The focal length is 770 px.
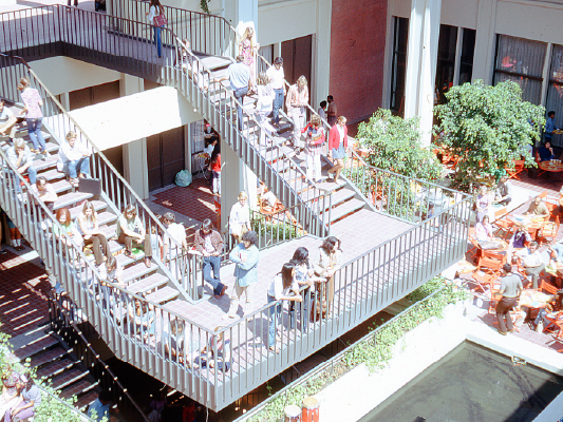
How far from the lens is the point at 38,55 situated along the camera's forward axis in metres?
17.0

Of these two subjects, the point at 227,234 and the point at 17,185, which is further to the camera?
the point at 227,234

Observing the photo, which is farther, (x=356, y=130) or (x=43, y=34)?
(x=356, y=130)

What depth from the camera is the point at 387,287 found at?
509 inches

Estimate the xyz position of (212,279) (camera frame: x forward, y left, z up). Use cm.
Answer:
(1243, 111, -110)

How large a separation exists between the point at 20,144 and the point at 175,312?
3.95m

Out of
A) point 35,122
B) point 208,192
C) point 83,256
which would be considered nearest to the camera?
point 83,256

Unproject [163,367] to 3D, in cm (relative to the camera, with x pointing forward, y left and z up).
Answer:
(1080, 167, -221)

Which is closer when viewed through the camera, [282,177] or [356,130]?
[282,177]

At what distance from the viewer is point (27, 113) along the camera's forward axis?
13104mm

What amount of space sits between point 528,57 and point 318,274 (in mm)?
14001

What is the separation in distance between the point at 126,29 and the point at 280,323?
382 inches

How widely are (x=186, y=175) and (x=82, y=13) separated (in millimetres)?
5493

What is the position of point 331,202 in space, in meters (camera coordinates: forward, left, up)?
(14.75, -0.95, 0.17)

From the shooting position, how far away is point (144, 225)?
12961 mm

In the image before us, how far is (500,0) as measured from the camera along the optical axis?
72.8 feet

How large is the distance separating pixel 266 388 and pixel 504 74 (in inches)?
555

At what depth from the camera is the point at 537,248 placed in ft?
51.1

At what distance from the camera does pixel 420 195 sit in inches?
622

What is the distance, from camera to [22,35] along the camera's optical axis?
17.9 metres

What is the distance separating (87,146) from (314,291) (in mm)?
4744

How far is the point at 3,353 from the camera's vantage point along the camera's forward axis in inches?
397

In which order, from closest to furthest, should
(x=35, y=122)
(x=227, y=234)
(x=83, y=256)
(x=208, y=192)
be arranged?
(x=83, y=256)
(x=35, y=122)
(x=227, y=234)
(x=208, y=192)
